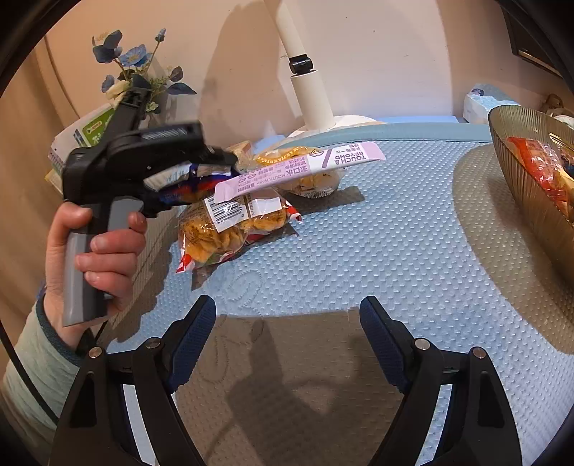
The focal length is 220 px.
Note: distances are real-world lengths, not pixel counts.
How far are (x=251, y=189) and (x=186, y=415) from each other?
0.184 meters

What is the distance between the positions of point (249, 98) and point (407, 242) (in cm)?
39.4

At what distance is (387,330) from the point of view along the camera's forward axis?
8.0cm

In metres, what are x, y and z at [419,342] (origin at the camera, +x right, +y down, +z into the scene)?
(0.052, 0.040, 0.067)

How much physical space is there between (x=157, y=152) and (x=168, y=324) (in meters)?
0.150

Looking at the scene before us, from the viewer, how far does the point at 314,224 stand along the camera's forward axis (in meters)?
0.197

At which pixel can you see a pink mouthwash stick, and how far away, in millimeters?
(301,168), 159 millimeters

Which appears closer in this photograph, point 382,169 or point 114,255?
point 114,255

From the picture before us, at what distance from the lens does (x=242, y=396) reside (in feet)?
0.381

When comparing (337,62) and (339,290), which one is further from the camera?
(337,62)

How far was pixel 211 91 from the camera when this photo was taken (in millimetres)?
366

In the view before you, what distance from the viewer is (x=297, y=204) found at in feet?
0.732

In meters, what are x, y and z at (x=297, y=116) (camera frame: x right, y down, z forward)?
(0.025, -0.241, 0.384)

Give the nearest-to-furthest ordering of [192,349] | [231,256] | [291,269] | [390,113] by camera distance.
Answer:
[192,349] < [291,269] < [231,256] < [390,113]

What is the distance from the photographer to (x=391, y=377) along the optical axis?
67mm

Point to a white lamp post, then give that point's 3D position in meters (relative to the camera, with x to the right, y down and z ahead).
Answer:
[312, 96], at (0.042, -0.219, 0.285)

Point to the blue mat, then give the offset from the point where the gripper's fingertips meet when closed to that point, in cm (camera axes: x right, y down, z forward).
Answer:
[358, 251], offset (5.5, -2.8, 3.3)

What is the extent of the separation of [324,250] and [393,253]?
0.055 m

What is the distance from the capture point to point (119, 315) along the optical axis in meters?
0.206

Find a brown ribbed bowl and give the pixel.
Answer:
(520, 172)

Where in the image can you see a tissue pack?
[481,100]

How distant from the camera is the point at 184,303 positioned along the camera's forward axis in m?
0.186
